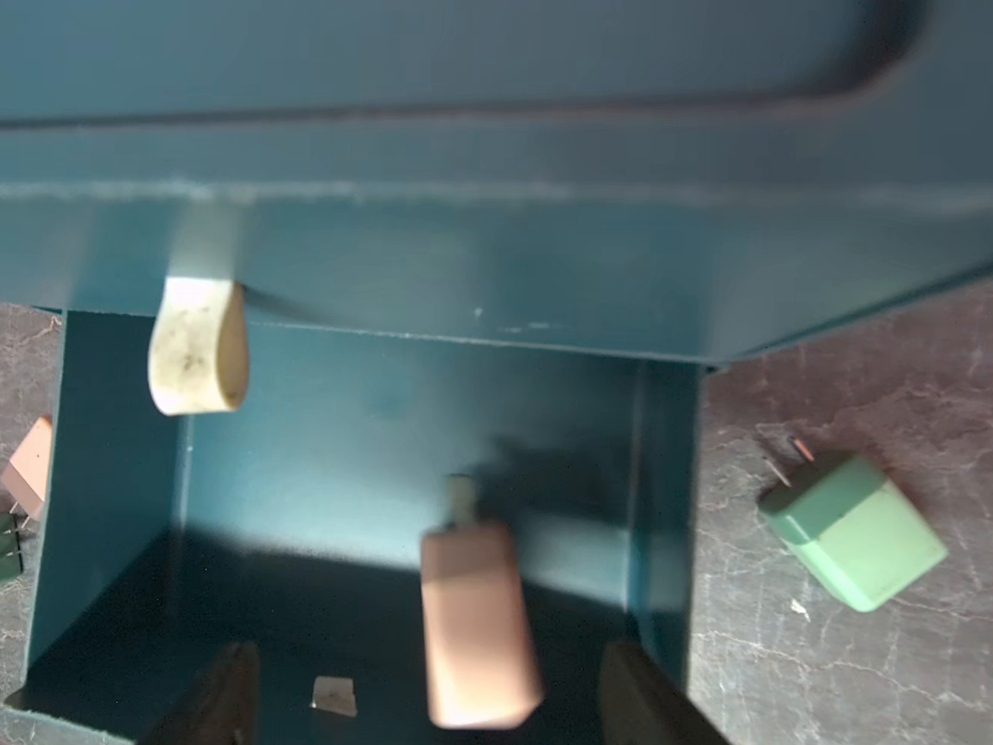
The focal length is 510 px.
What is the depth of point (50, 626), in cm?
16.4
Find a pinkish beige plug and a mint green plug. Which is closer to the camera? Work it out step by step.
Pinkish beige plug: at (484, 680), depth ≈ 13.7 cm
Mint green plug: at (843, 515), depth ≈ 19.8 cm
Comparison: 13.7 < 19.8
Answer: pinkish beige plug
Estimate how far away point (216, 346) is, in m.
0.082
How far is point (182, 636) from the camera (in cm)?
19.5
